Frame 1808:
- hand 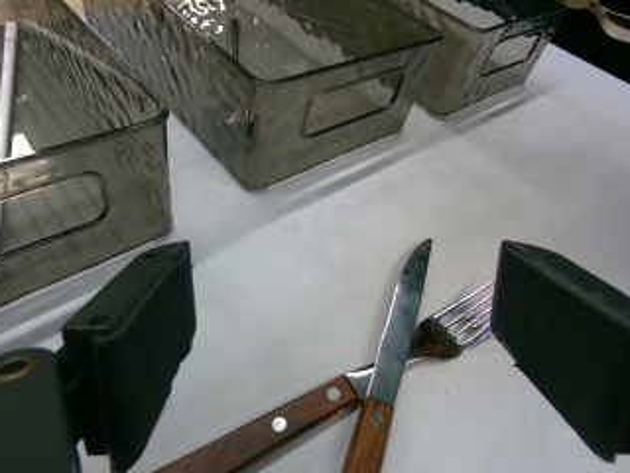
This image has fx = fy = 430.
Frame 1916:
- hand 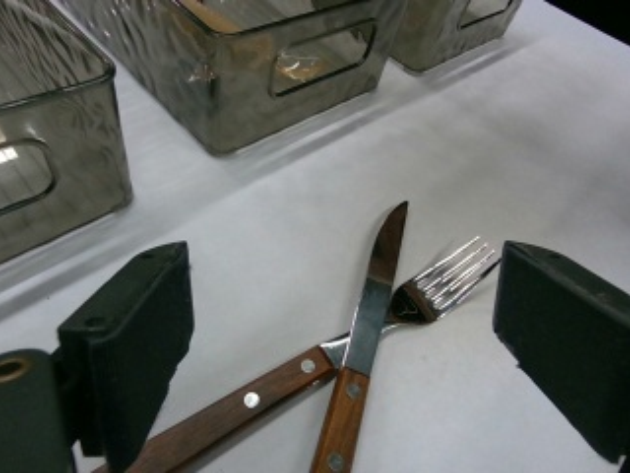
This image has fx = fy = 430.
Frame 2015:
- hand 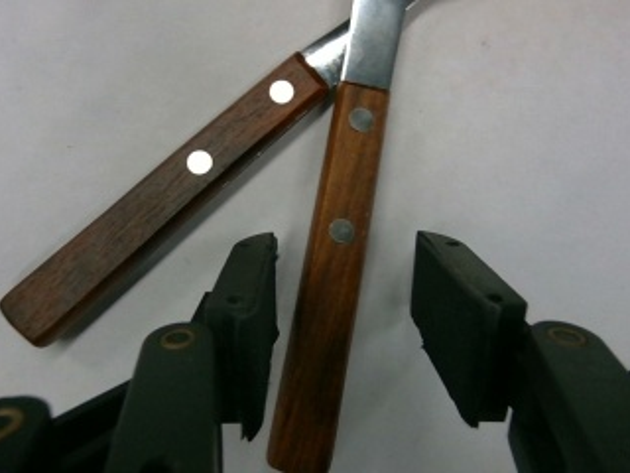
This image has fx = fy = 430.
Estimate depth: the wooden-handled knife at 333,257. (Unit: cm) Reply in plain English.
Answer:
About 10.6cm from the camera.
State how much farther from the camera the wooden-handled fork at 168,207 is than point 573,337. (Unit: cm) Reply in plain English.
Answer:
Just about 4.0cm.
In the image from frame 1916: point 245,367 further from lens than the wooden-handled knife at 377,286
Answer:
No
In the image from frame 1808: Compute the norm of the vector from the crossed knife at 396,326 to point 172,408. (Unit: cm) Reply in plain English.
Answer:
Somewhere around 11.1cm.
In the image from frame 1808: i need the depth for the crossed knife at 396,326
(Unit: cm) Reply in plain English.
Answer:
Roughly 21.5cm from the viewpoint.
